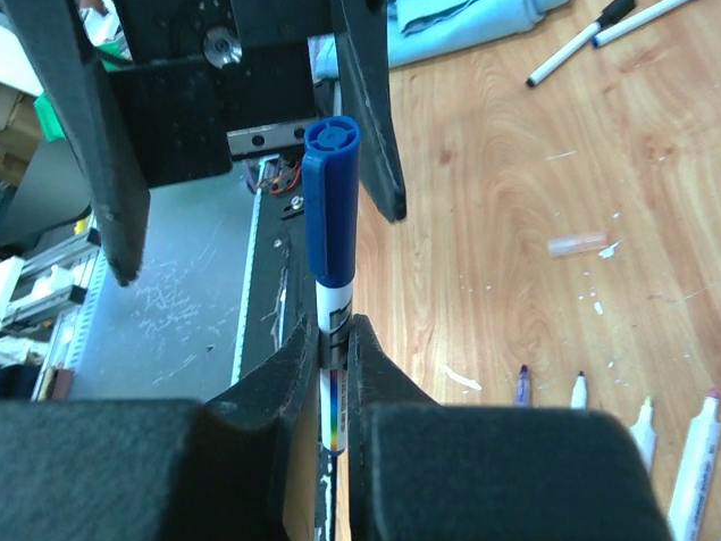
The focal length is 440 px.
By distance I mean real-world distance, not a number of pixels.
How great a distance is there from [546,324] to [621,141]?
153 millimetres

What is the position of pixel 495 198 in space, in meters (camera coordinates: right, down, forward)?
(0.115, -0.061, 0.375)

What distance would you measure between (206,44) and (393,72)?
1.228ft

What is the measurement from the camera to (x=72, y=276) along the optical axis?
2.569ft

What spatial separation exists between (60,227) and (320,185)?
113.0 centimetres

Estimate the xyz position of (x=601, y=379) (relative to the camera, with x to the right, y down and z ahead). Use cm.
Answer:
(15.3, 6.9, 28.1)

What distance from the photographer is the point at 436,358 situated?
348mm

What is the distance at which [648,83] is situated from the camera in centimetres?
34.0

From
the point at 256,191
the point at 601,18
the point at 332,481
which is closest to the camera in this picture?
the point at 332,481

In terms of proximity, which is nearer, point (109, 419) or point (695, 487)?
point (109, 419)

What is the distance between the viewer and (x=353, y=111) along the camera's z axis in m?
0.171

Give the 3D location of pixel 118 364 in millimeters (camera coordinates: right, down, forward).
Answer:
(-325, 126, 587)

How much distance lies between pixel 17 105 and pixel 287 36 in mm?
4475

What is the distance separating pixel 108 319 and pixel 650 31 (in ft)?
2.391

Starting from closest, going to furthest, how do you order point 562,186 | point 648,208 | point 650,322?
point 650,322 < point 648,208 < point 562,186

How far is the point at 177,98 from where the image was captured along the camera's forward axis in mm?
177

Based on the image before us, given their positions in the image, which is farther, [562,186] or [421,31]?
[421,31]

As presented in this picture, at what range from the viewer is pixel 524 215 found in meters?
0.355

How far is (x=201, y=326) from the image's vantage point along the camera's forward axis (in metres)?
0.521

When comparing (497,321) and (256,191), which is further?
(256,191)

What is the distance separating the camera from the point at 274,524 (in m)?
0.063

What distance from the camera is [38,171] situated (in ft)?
4.105
